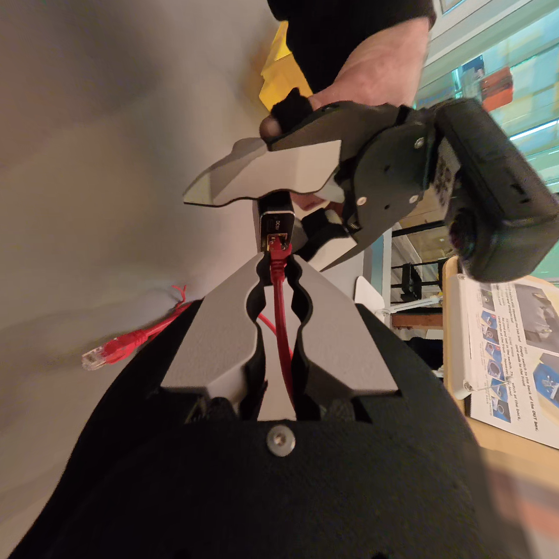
Quick one: the spot at (508, 276) or the printed instruction sheet at (508, 348), which is farther out from the camera?
The printed instruction sheet at (508, 348)
I need the actual distance from the spot at (382, 133) to the printed instruction sheet at (508, 348), not the on-screen one. In meters, please.
0.450 metres
So how far away from us is the spot at (515, 33) in this picture (meters)?
3.362 metres
Say the depth of the spot at (382, 133). In meters, please.
0.129 metres
